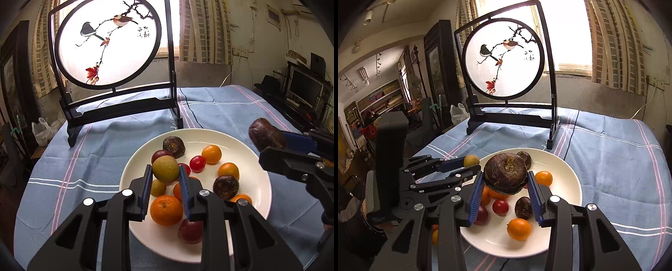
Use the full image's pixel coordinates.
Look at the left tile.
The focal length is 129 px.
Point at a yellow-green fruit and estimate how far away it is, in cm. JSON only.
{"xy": [165, 169], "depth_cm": 10.8}
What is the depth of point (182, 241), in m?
0.12
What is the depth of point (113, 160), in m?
0.27
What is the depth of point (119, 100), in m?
0.52
